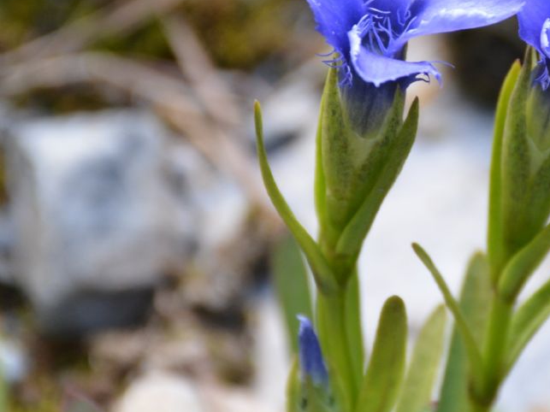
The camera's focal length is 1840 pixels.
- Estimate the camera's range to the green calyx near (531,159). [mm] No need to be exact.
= 215
